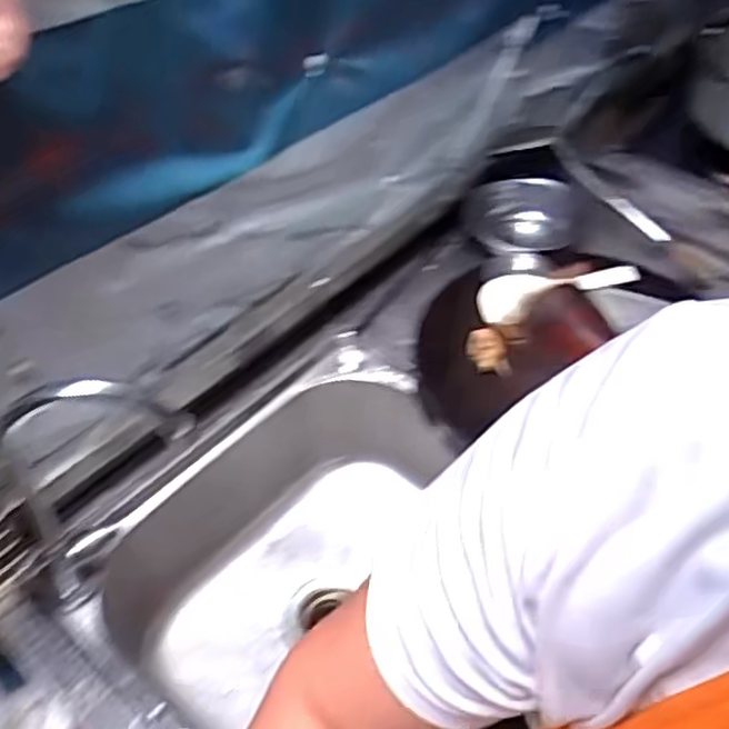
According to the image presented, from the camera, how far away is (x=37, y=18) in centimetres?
56.6

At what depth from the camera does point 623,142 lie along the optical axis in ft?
4.13

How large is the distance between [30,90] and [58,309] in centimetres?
18.8

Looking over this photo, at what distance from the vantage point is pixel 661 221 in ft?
3.64

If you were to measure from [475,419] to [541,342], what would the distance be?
12.4cm

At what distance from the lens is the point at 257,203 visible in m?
0.85

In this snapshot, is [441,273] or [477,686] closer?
[477,686]

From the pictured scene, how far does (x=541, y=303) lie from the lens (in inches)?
37.43

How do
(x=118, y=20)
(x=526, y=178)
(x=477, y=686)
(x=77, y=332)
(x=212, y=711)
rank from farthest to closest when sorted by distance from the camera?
(x=526, y=178)
(x=212, y=711)
(x=77, y=332)
(x=118, y=20)
(x=477, y=686)

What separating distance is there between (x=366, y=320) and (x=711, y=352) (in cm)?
77.9

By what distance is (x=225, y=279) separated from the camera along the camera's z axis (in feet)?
2.85

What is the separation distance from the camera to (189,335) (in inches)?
33.97

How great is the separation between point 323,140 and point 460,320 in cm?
27.9

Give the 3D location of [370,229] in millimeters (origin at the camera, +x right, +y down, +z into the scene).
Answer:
(8, -181, 1035)

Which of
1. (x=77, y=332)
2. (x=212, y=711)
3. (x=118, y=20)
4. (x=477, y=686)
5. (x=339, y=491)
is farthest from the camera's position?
(x=339, y=491)

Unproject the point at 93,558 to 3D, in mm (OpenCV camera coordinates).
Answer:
(-266, 191, 758)

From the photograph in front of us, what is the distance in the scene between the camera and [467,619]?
0.29 meters

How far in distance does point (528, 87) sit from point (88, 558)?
37.62 inches

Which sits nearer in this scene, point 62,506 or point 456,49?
point 62,506

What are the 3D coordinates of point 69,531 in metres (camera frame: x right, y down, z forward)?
(-0.284, 0.161, 0.743)

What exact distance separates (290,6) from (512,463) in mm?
663

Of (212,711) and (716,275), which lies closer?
(212,711)

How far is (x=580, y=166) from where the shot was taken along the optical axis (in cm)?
114.9
